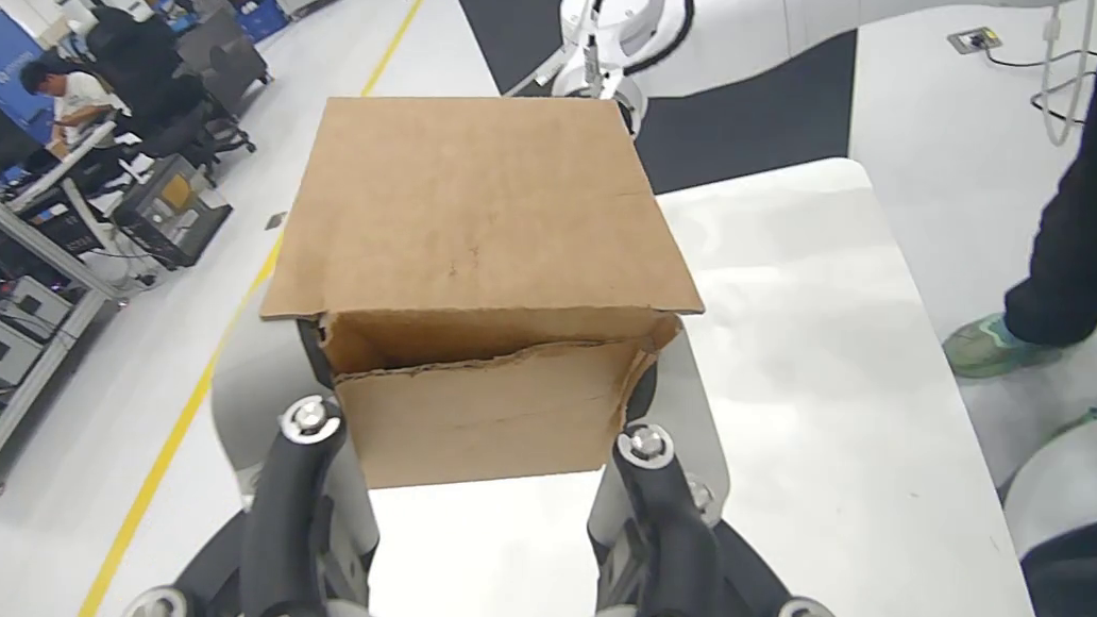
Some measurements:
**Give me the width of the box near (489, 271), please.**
The width of the box near (489, 271) is 8.3 cm.

